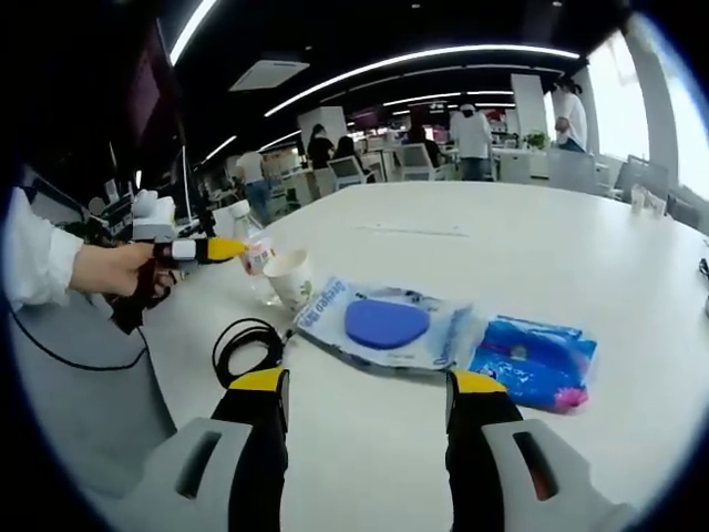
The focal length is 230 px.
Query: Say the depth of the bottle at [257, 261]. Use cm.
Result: 33.0 cm
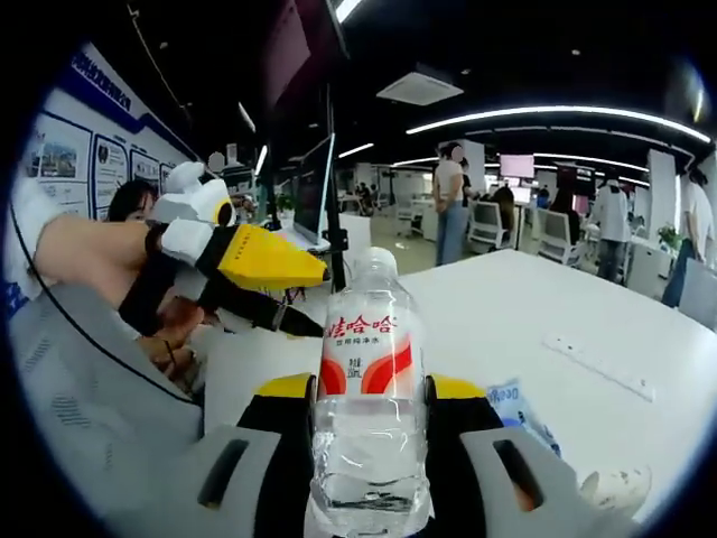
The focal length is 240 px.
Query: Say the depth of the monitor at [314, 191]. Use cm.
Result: 53.2 cm
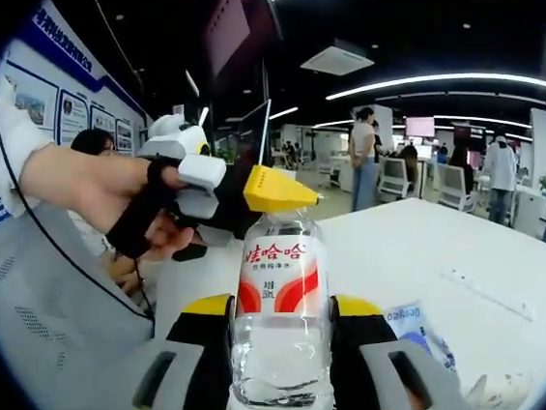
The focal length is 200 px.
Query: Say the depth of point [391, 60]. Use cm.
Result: 257.3 cm
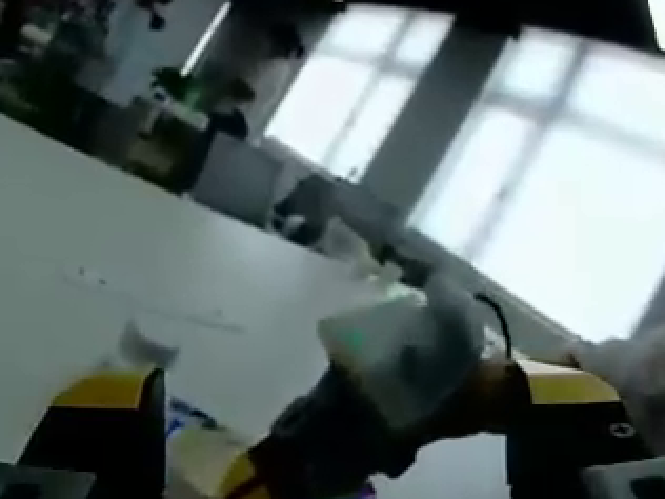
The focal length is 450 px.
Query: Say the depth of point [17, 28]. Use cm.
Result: 198.3 cm
